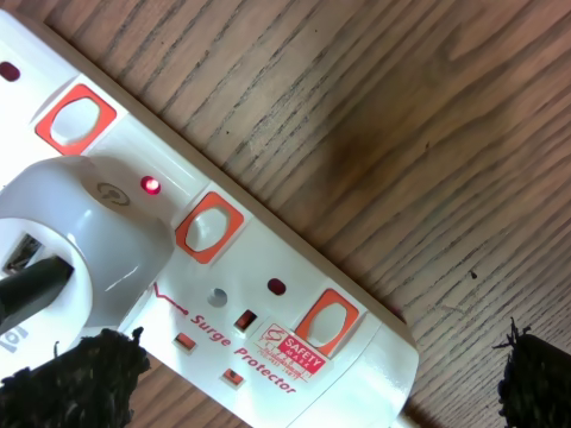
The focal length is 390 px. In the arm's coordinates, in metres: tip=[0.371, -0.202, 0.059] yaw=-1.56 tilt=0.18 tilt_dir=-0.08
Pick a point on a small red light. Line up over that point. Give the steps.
Small red light: pixel (150, 183)
Going straight down, the gripper lands at: (323, 275)
Error right in the image ~ -0.058 m
Error up in the image ~ 0.035 m
Image right, in the arm's axes = (cos(yaw), sin(yaw)) = (cos(-1.56), sin(-1.56)) = (0.011, -1.000)
Image up, in the arm's axes = (-sin(yaw), cos(yaw)) = (1.000, 0.011)
Move = error right * image right + error up * image up = -0.058 * (0.011, -1.000) + 0.035 * (1.000, 0.011) = (0.034, 0.058) m
New position = tip + move = (0.371, -0.202) + (0.034, 0.058) = (0.405, -0.144) m
Distance to move = sqrt(0.034**2 + 0.058**2) = 0.067 m
Lined up before moving (within 0.02 m)? 0.067 >= 0.02, so no
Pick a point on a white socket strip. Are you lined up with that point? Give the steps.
White socket strip: pixel (265, 327)
Going straight down, the gripper lands at: (323, 275)
Error right in the image ~ -0.020 m
Error up in the image ~ -0.018 m
Image right, in the arm's axes = (cos(yaw), sin(yaw)) = (cos(-1.56), sin(-1.56)) = (0.011, -1.000)
Image up, in the arm's axes = (-sin(yaw), cos(yaw)) = (1.000, 0.011)
Move = error right * image right + error up * image up = -0.020 * (0.011, -1.000) + (-0.018) * (1.000, 0.011) = (-0.018, 0.020) m
New position = tip + move = (0.371, -0.202) + (-0.018, 0.020) = (0.353, -0.182) m
Distance to move = sqrt((-0.018)**2 + 0.020**2) = 0.027 m
Lined up (within 0.02 m)? 0.027 >= 0.02, so no
